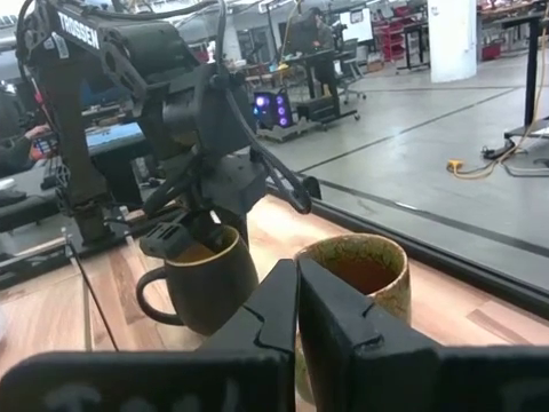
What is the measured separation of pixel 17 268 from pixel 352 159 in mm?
3548

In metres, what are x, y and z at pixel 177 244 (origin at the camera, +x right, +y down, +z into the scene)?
(-0.096, 0.038, 0.364)

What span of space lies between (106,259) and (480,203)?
2.52 metres

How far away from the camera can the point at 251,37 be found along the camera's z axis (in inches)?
223.25

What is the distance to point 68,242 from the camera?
731mm

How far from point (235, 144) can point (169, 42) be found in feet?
0.41

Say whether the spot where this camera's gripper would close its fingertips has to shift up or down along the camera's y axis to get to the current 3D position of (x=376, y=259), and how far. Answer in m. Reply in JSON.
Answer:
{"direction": "down", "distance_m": 0.029}

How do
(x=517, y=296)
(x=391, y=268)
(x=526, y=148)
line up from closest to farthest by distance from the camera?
(x=391, y=268)
(x=517, y=296)
(x=526, y=148)

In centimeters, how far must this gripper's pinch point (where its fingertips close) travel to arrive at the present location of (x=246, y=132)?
24.6

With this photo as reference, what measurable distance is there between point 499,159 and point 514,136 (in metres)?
0.41

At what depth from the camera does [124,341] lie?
1.490 feet

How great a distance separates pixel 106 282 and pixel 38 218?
1.694 ft

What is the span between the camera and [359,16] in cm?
603.3

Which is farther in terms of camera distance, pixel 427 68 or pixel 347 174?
pixel 427 68

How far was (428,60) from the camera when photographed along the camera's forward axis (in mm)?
6617

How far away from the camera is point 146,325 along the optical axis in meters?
0.47

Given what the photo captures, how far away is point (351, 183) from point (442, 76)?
373.0 cm

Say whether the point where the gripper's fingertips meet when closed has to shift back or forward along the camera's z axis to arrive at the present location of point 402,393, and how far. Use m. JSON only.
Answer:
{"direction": "back", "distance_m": 0.064}

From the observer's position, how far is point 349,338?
6.3 centimetres

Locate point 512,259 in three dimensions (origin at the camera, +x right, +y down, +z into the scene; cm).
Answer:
(120.9, 27.1, 192.3)

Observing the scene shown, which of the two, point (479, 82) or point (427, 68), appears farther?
point (427, 68)

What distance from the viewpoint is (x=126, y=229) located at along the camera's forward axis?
0.75 meters

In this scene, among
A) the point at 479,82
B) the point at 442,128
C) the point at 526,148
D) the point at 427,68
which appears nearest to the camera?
the point at 526,148

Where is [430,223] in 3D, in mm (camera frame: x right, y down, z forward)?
(999, 115, 2424)

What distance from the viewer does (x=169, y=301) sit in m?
0.52

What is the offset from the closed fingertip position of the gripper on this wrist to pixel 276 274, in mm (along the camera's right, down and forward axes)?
(-5, -3, -18)

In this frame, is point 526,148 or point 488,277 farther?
point 526,148
